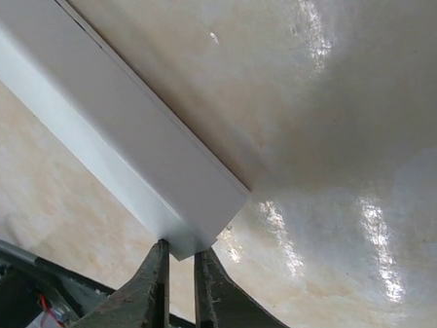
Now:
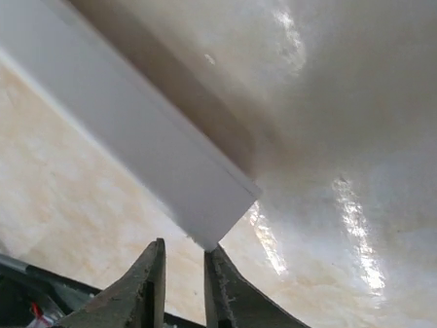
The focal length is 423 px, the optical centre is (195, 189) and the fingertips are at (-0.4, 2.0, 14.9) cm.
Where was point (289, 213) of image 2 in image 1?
[301, 216]
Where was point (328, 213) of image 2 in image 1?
[343, 217]
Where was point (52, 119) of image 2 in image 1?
[52, 106]
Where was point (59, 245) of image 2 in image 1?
[66, 239]
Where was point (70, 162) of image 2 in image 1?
[72, 152]
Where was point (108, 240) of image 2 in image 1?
[112, 236]
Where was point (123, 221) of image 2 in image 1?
[125, 217]
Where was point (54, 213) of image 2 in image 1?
[59, 205]
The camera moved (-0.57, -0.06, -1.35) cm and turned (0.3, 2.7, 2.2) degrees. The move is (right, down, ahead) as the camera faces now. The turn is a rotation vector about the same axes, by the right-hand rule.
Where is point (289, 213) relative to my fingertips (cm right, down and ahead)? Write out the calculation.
In image 1: (301, 216)
Lens distortion: small
Without the rotation = (301, 216) rotated by (-0.3, -2.7, -2.2) degrees = (281, 214)
Shift in x = 281 − 289 = -8 px, too small to triangulate
Estimated depth ≈ 14.5 cm
Right of the camera = (x − centre x) × depth / focal length = (289 − 195) × 14.5 / 423 = 3.2 cm
Down from the camera = (y − centre y) × depth / focal length = (213 − 189) × 14.5 / 423 = 0.8 cm
From the fingertips = (right, down, depth) − fingertips = (3.2, 0.8, 14.5) − (-0.4, 2.0, 14.9) = (3.6, -1.2, -0.4) cm
Between the fingers? maybe
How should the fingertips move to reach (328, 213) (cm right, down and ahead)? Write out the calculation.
In image 1: (343, 217)
Lens distortion: small
Without the rotation = (343, 217) rotated by (-0.3, -2.7, -2.2) degrees = (322, 214)
Shift in x = 322 − 328 = -6 px, too small to triangulate
Estimated depth ≈ 13.4 cm
Right of the camera = (x − centre x) × depth / focal length = (328 − 195) × 13.4 / 423 = 4.2 cm
Down from the camera = (y − centre y) × depth / focal length = (213 − 189) × 13.4 / 423 = 0.8 cm
From the fingertips = (right, down, depth) − fingertips = (4.2, 0.8, 13.4) − (-0.4, 2.0, 14.9) = (4.6, -1.2, -1.5) cm
Between the fingers? no
